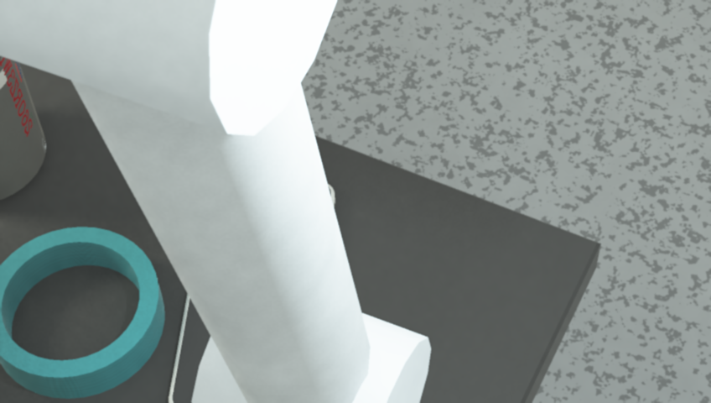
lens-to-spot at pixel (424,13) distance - 185 cm
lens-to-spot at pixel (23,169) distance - 82 cm
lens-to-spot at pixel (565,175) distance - 169 cm
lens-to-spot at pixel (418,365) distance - 55 cm
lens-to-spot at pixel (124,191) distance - 84 cm
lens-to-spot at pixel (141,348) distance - 76 cm
